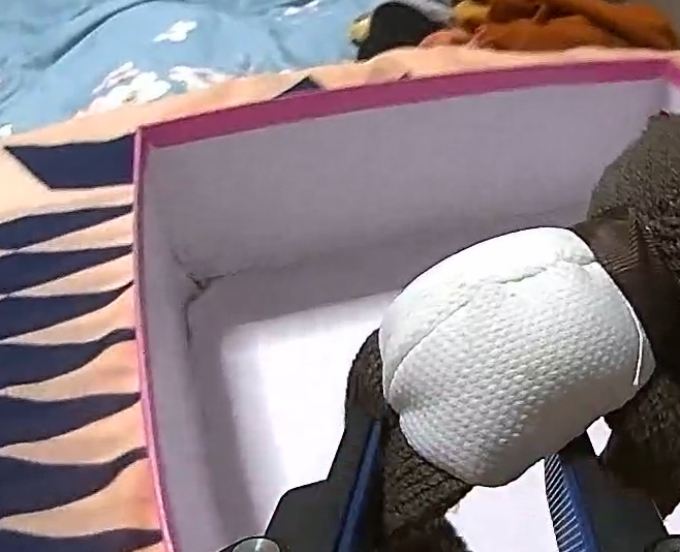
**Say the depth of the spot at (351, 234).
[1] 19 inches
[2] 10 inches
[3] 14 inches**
[3]

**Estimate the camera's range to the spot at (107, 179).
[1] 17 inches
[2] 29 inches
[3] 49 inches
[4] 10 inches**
[1]

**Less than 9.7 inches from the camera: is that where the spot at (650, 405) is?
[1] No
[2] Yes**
[2]

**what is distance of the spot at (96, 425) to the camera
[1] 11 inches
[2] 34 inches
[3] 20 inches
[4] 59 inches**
[1]

